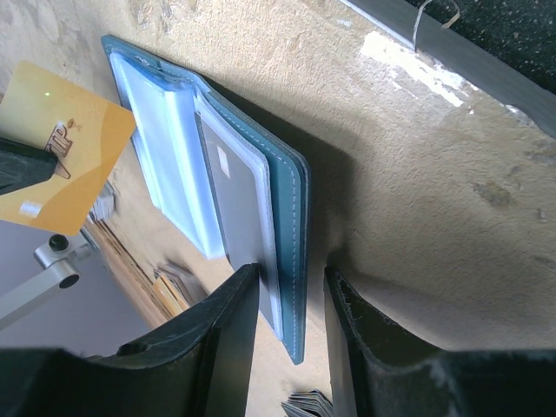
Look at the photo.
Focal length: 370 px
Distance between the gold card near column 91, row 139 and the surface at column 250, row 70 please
11.7 centimetres
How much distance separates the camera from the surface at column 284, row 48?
10.8 centimetres
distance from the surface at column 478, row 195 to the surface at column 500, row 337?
4.5 centimetres
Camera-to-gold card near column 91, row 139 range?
20.1 centimetres
